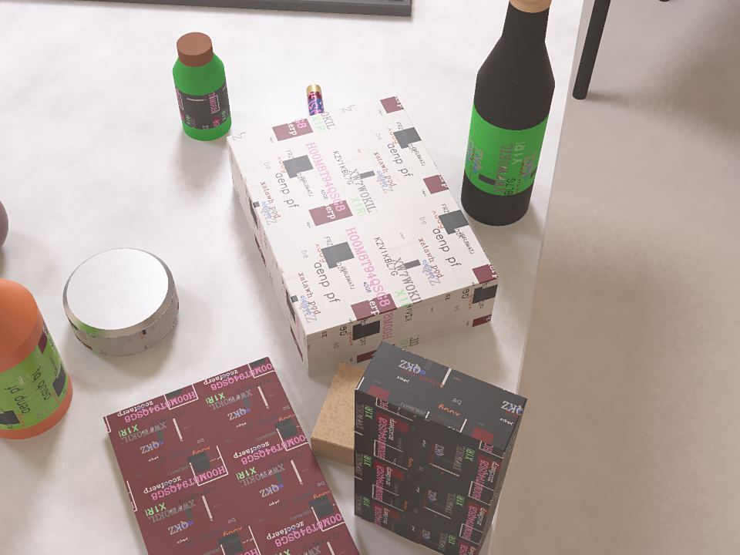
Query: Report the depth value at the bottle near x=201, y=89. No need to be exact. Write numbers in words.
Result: Eighty-five centimetres
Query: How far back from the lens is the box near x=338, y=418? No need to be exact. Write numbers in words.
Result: Seventy centimetres
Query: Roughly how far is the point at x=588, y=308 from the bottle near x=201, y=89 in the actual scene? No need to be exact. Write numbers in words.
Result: Ninety-seven centimetres
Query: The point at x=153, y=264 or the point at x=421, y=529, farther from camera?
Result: The point at x=153, y=264
